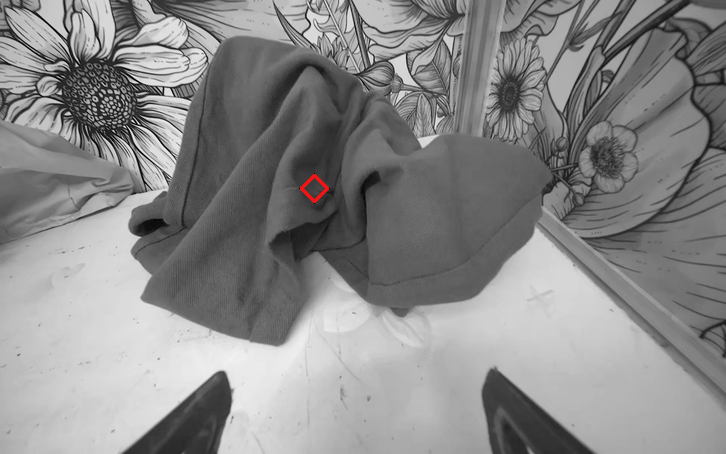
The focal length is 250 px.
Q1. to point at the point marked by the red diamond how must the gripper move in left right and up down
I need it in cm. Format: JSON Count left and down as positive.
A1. {"left_cm": 3.2, "down_cm": -2.8}

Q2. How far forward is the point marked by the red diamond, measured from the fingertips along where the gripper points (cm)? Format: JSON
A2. {"result_cm": 14.2}

